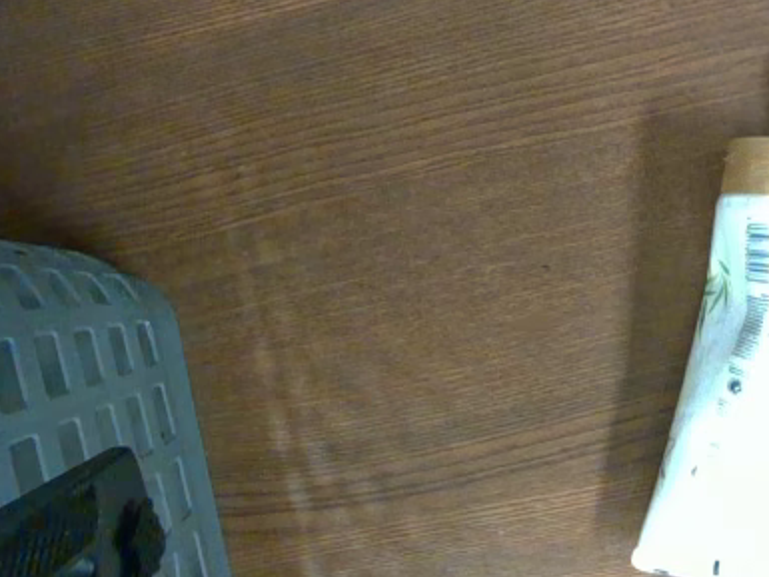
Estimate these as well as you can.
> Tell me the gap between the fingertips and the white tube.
That's about 0.263 m.
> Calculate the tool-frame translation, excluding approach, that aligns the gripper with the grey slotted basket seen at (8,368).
Move the gripper 0.158 m left and 0.061 m down.
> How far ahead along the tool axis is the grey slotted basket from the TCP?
Close to 0.109 m.
